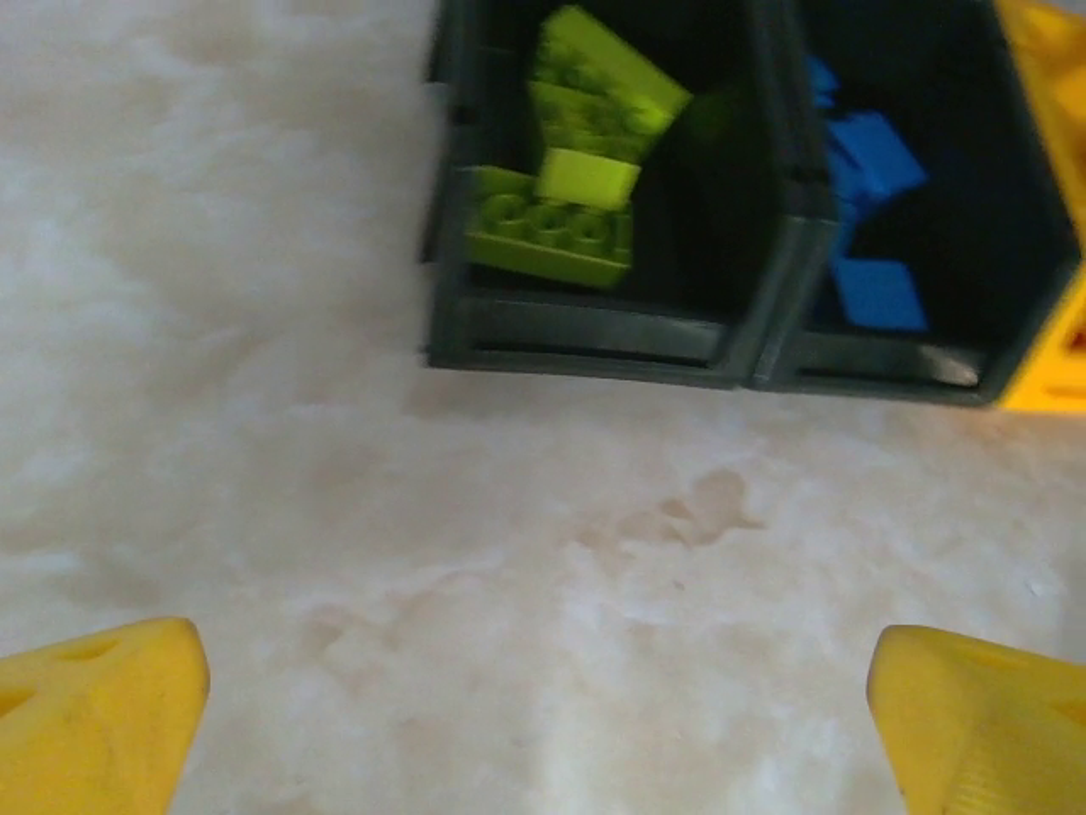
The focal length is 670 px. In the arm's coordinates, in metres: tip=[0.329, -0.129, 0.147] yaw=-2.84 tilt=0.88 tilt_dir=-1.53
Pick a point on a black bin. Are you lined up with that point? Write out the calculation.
Black bin: at (576, 330)
Going straight down, the gripper lands at: (410, 670)
Error right in the picture ~ 0.042 m
Error up in the picture ~ 0.107 m
Picture right, in the arm's axes = (cos(yaw), sin(yaw)) = (cos(-2.84), sin(-2.84)) = (-0.955, -0.297)
Picture up, in the arm's axes = (-sin(yaw), cos(yaw)) = (0.297, -0.955)
Move = error right * picture right + error up * picture up = 0.042 * (-0.955, -0.297) + 0.107 * (0.297, -0.955) = (-0.008, -0.115) m
Goal = tip + move = (0.329, -0.129) + (-0.008, -0.115) = (0.321, -0.244) m
Length of the move = sqrt((-0.008)**2 + (-0.115)**2) = 0.115 m
Lined up (within 0.02 m)? 0.115 >= 0.02, so no
